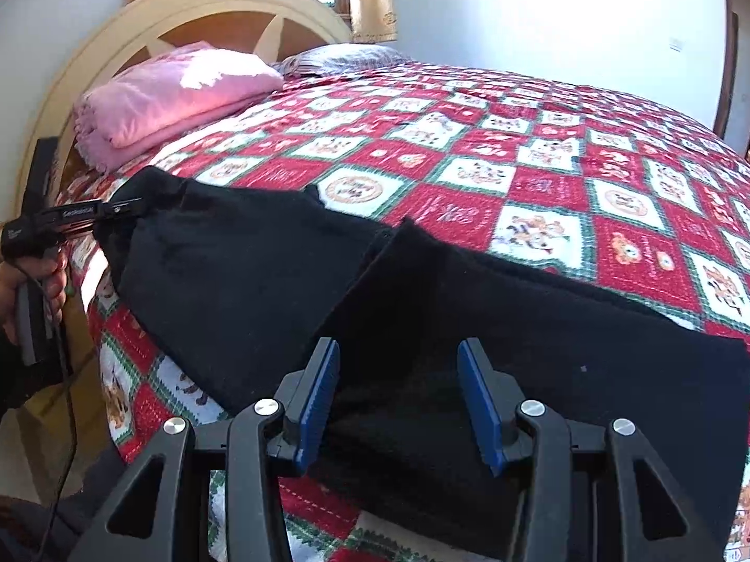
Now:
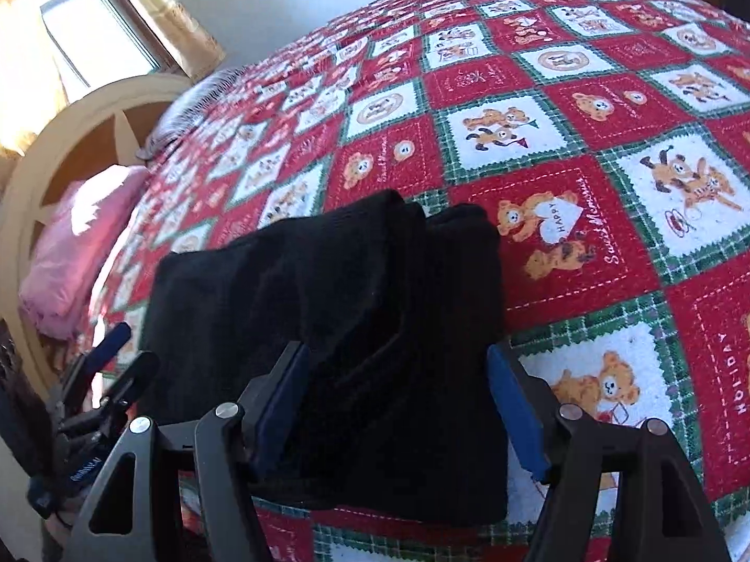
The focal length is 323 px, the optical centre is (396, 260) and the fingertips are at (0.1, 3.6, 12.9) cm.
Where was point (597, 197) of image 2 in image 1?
out of view
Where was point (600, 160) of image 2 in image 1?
out of view
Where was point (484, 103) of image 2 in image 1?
[712, 260]
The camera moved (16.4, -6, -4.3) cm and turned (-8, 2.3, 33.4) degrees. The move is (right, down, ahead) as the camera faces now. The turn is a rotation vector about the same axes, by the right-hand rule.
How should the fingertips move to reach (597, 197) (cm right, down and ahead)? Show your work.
Match in image 1: out of view, so can't triangulate
Depth ≈ 14.6 cm
Right of the camera ≈ 10.8 cm
Down from the camera ≈ -3.4 cm
From the fingertips = (right, down, depth) - fingertips = (10.8, -3.4, 14.6) - (0.1, 3.6, 12.9) = (10.7, -7.0, 1.7) cm
Between the fingers? no
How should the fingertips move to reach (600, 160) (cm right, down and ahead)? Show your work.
Match in image 1: out of view, so can't triangulate
Depth ≈ 15.6 cm
Right of the camera ≈ 12.1 cm
Down from the camera ≈ -5.9 cm
From the fingertips = (right, down, depth) - fingertips = (12.1, -5.9, 15.6) - (0.1, 3.6, 12.9) = (12.0, -9.5, 2.7) cm
Between the fingers? no
